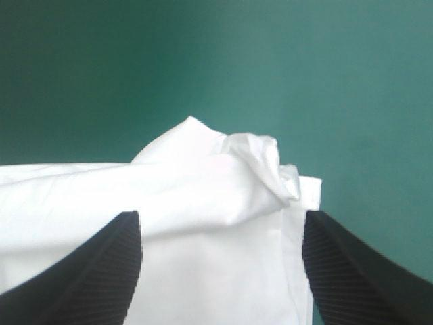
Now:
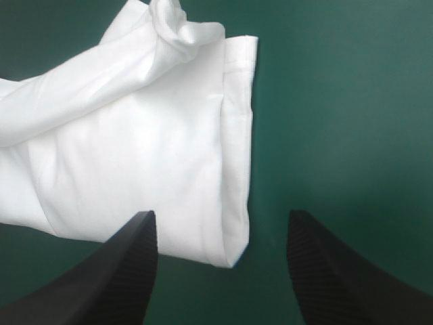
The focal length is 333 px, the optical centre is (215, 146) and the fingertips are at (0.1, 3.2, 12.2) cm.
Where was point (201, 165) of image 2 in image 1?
[278, 320]
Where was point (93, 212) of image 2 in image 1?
out of view
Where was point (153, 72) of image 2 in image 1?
[244, 219]
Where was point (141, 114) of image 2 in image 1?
[211, 256]
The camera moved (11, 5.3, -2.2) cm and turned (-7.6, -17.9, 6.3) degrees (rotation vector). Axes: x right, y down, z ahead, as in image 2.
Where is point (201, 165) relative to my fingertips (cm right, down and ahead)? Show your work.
In image 1: (278, 320)
Lens distortion: small
With the camera's turn undone = (278, 320) rotated by (7.6, 17.9, -6.3) degrees = (407, 270)
Disparity in x = 407 - 201 = 206 px
Pixels from centre = 407 - 215 = 192 px
Depth = (focal length * move right - pixels from centre * move ahead) / disparity = (333 * 11 - 192 * (-2.2)) / 206 = (3663 - (-422.4)) / 206 = 4085.4 / 206 = 19.8 cm
Right of the camera = (x - centre x) * depth / focal length = (201 - 215) * 19.8 / 333 = -0.8 cm
Down from the camera = (y - centre y) * depth / focal length = (165 - 146) * 19.8 / 333 = 1.1 cm
From the fingertips = (right, down, depth) - fingertips = (-0.8, 1.1, 19.8) - (0.1, 3.2, 12.2) = (-0.9, -2.1, 7.6) cm
Between the fingers? no
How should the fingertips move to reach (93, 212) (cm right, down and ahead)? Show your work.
In image 1: out of view, so can't triangulate
Depth by eye: about 23.2 cm
Right of the camera = (x - centre x) * depth / focal length = (93 - 215) * 23.2 / 333 = -8.5 cm
Down from the camera = (y - centre y) * depth / focal length = (212 - 146) * 23.2 / 333 = 4.6 cm
From the fingertips = (right, down, depth) - fingertips = (-8.5, 4.6, 23.2) - (0.1, 3.2, 12.2) = (-8.6, 1.4, 11.0) cm
Between the fingers? no
